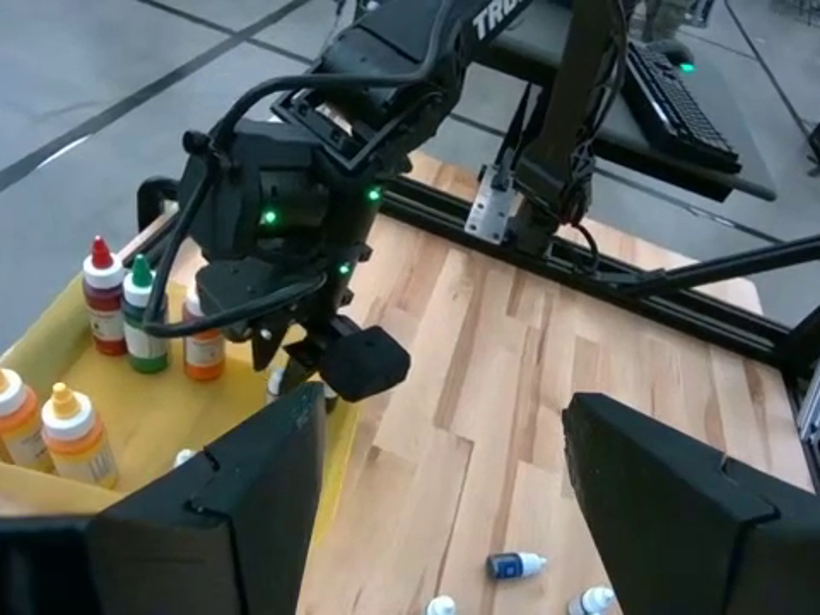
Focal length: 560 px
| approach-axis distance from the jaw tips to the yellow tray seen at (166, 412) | 31 cm |
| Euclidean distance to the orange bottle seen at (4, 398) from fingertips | 34 cm |
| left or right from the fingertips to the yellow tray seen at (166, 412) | Left |
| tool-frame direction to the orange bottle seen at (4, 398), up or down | Down |
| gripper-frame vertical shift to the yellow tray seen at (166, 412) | 18 cm down |
